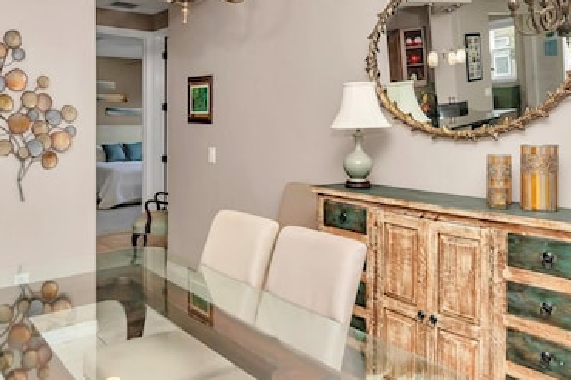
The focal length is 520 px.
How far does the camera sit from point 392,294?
7.70 ft

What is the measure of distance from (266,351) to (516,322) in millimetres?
944

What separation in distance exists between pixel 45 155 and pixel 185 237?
1567 millimetres

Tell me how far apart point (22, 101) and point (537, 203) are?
2.87m

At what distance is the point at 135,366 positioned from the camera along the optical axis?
1.86 metres

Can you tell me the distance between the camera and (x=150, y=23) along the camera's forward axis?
5562 millimetres

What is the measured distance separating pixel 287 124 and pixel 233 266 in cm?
136

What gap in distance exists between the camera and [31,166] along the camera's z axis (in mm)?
3205

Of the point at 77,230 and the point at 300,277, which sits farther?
the point at 77,230

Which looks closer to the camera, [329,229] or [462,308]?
[462,308]

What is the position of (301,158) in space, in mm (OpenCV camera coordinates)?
(103, -211, 3373)

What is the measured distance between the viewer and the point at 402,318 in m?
2.32

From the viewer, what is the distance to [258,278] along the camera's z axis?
7.35ft

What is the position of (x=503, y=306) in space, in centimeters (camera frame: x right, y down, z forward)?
(80, 42, 199)

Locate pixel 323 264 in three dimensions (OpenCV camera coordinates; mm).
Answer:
(137, 270, 1953)

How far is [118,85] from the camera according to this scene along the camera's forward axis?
9369 millimetres

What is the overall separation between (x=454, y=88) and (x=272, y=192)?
1.52 meters

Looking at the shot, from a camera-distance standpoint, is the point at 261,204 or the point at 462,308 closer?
the point at 462,308

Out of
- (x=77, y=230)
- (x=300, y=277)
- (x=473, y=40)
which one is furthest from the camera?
(x=77, y=230)

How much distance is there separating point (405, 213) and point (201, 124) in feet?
7.90

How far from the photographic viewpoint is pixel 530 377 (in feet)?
6.34

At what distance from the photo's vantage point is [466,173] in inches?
96.9

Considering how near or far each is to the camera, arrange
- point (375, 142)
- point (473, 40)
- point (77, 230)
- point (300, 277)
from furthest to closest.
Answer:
point (77, 230) → point (375, 142) → point (473, 40) → point (300, 277)
